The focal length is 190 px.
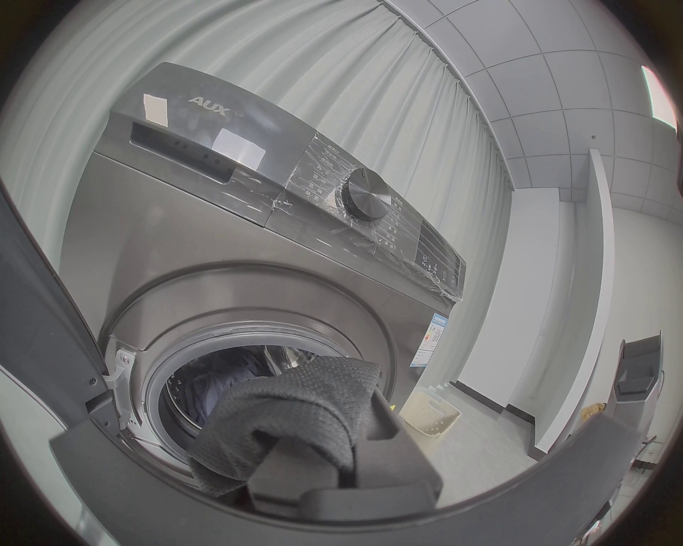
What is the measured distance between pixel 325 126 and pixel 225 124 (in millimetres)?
760

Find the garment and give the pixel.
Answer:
[299,404]

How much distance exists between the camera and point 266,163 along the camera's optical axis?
14.4 centimetres

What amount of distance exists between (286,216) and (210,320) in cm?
13.0

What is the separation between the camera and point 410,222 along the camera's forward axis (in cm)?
24.8

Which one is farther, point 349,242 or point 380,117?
point 380,117

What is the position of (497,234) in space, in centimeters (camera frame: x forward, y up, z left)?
(170.4, 42.6, -180.3)

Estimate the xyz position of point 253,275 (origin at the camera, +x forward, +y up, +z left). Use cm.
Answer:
(17.1, -0.4, 8.7)

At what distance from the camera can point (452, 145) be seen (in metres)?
1.097

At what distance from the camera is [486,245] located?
1.557 meters

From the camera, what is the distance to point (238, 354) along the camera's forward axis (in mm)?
442

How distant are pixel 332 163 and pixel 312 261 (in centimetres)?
10.9

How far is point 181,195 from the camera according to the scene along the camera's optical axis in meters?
0.121

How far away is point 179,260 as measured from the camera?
0.428 ft

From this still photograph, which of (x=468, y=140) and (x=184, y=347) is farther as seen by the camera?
(x=468, y=140)

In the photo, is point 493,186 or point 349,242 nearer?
point 349,242

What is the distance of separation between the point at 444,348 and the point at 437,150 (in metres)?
1.610

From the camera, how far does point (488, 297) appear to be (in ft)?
5.896
